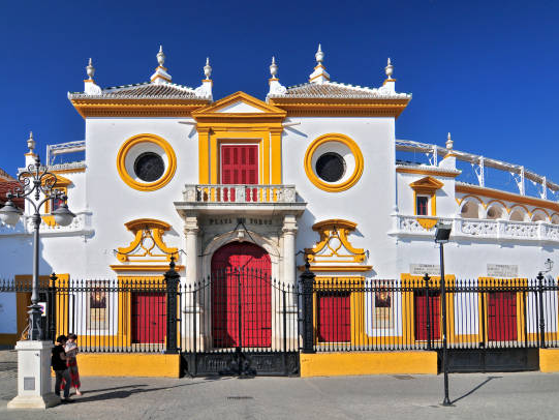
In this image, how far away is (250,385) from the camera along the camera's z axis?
1311cm

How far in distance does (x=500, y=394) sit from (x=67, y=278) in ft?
49.6

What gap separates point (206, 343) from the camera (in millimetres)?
19411

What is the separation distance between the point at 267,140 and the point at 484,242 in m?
9.25

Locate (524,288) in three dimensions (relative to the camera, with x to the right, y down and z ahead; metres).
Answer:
(6.49, 2.07, 14.85)

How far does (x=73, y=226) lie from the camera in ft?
68.2

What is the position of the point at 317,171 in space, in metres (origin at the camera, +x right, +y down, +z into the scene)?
(1.47, -1.49, 21.63)

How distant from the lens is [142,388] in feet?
41.1

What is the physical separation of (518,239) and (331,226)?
24.9ft

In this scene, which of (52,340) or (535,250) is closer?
(52,340)

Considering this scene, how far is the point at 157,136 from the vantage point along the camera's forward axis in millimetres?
21075

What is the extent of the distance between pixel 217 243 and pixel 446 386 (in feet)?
36.7

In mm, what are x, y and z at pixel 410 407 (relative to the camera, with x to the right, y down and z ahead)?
(2500, 3749, 10720)

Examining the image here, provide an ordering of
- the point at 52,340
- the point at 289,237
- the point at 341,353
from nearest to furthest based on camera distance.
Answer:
the point at 52,340
the point at 341,353
the point at 289,237

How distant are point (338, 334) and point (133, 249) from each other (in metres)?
8.03

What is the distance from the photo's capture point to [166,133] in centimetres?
2112

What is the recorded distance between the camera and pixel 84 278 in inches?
802

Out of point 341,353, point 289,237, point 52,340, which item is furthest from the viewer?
point 289,237

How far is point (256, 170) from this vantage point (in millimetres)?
21176

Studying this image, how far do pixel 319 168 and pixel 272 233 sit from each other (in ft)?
10.7

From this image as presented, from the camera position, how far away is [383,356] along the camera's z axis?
14.5 m

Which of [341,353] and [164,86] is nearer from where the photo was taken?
[341,353]

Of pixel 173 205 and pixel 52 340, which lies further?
pixel 173 205
